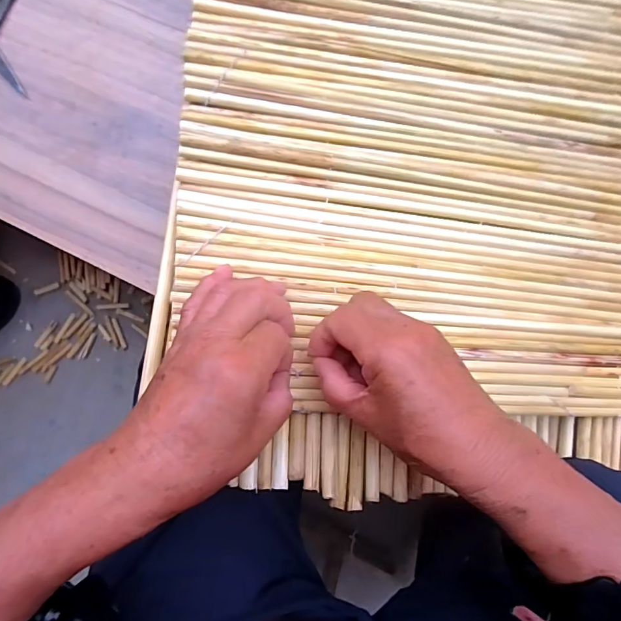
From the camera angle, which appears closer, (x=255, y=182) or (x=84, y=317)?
(x=255, y=182)

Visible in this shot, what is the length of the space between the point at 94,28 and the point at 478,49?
1.147 feet

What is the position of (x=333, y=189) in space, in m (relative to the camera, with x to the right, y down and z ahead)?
(0.016, -0.084, 0.314)

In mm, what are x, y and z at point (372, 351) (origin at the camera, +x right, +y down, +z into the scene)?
(31, 22, 216)

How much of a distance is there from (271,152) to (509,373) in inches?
9.31

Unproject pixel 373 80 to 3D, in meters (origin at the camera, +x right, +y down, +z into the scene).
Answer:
(0.047, -0.172, 0.345)

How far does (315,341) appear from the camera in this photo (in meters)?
0.26

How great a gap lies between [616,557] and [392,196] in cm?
25.4

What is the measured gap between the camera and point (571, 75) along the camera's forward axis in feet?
1.24

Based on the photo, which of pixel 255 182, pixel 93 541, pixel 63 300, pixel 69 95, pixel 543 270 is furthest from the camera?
pixel 63 300

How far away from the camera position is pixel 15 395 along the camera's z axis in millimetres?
669

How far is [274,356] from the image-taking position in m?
0.22

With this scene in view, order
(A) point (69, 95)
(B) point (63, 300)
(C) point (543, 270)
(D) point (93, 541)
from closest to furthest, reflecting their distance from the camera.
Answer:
1. (D) point (93, 541)
2. (C) point (543, 270)
3. (A) point (69, 95)
4. (B) point (63, 300)

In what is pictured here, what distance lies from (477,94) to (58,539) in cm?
40.4

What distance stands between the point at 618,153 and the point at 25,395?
0.81 m

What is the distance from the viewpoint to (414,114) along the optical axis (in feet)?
1.14

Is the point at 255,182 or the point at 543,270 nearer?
the point at 255,182

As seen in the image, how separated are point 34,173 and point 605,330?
1.733 ft

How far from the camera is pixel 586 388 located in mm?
343

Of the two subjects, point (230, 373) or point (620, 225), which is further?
point (620, 225)

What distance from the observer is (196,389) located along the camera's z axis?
0.20 meters

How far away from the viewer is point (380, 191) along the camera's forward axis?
327 millimetres

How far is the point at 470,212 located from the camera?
13.53 inches
